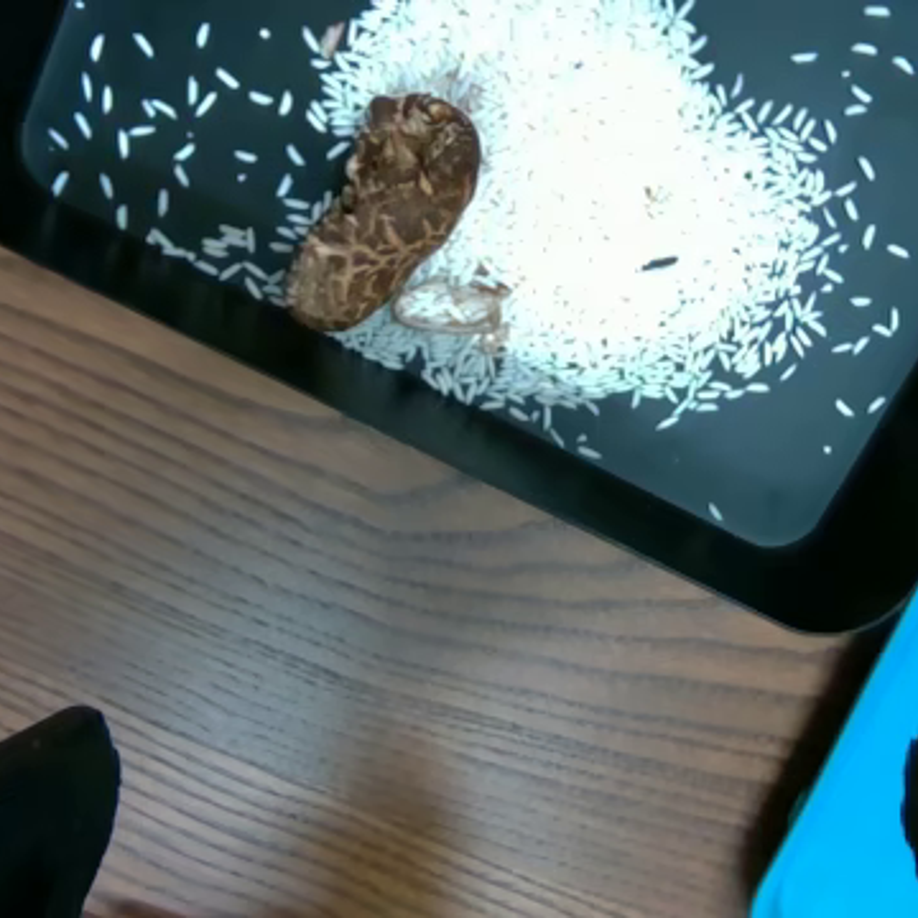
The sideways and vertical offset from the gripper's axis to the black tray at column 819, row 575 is 8.9 cm to the right and 6.4 cm down.
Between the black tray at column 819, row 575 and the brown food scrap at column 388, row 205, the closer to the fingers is the brown food scrap.
